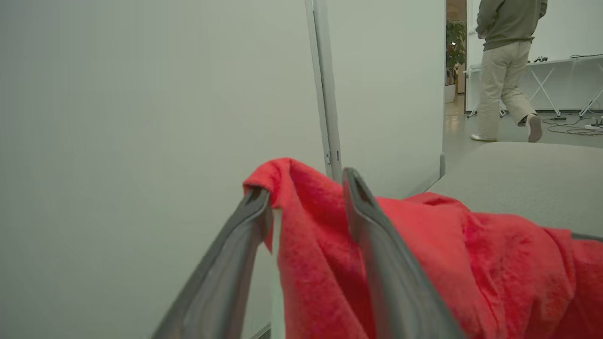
> Depth-wise, which is further back, the spot at pixel 297,20 or the spot at pixel 185,59?
The spot at pixel 297,20.
> Tell me how far it is between the spot at pixel 353,31 and the spot at pixel 101,113. No need to be exact.
Roughly 726 millimetres.
> Can you tell if the spot at pixel 101,113 is closer to the camera than the spot at pixel 353,31? (yes/no)
Yes.
> Which has the lower depth value, the spot at pixel 258,21 or the spot at pixel 126,189?
The spot at pixel 126,189.
